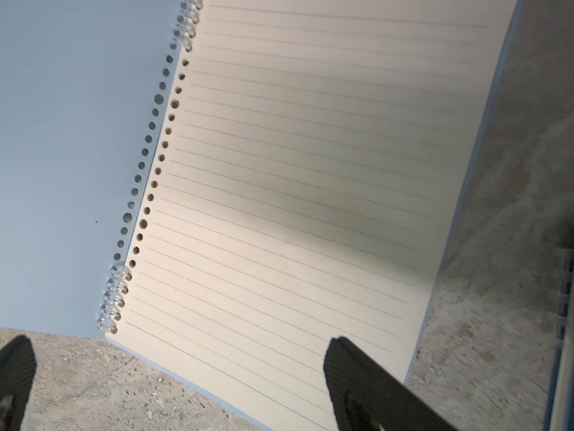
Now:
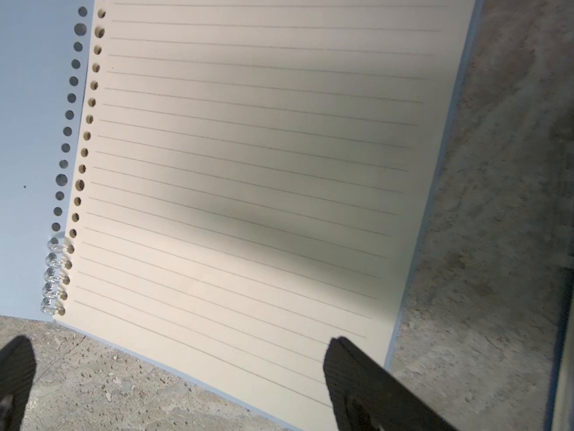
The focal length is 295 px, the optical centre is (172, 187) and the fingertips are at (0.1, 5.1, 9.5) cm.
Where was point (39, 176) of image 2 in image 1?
[109, 206]
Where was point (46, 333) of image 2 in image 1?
[97, 350]
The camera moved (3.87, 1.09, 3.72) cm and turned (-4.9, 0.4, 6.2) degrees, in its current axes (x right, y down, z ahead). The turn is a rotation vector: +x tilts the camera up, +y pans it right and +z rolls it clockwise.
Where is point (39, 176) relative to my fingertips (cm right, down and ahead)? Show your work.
Same point in image 1: (109, 206)
Lens distortion: small
With the camera's turn undone = (109, 206) rotated by (4.9, -0.4, -6.2) degrees = (108, 188)
Shift in x = 108 − 39 = 69 px
Pixels from centre = 108 − 172 = -64 px
Depth = (focal length × move right − pixels from centre × move ahead) ÷ shift = (295 × 3.87 − (-64) × 3.72) ÷ 69 = (1141.65 − (-238.08)) ÷ 69 = 1379.73 ÷ 69 = 20.0 cm
Right of the camera = (x − centre x) × depth ÷ focal length = (39 − 172) × 20.0 ÷ 295 = -9.0 cm
Down from the camera = (y − centre y) × depth ÷ focal length = (176 − 187) × 20.0 ÷ 295 = -0.7 cm
From the fingertips = (right, down, depth) − fingertips = (-9.0, -0.7, 20.0) − (0.1, 5.1, 9.5) = (-9.1, -5.8, 10.5) cm
Between the fingers? no
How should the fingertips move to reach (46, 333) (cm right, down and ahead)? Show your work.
Same point in image 1: (97, 350)
Lens distortion: small
With the camera's turn undone = (97, 350) rotated by (4.9, -0.4, -6.2) degrees = (114, 326)
Shift in x = 114 − 46 = 68 px
Pixels from centre = 114 − 172 = -58 px
Depth = (focal length × move right − pixels from centre × move ahead) ÷ shift = (295 × 3.87 − (-58) × 3.72) ÷ 68 = (1141.65 − (-215.76)) ÷ 68 = 1357.41 ÷ 68 = 20.0 cm
Right of the camera ≈ -8.6 cm
Down from the camera ≈ 9.3 cm
From the fingertips = (right, down, depth) − fingertips = (-8.6, 9.3, 20.0) − (0.1, 5.1, 9.5) = (-8.7, 4.2, 10.5) cm
Between the fingers? no
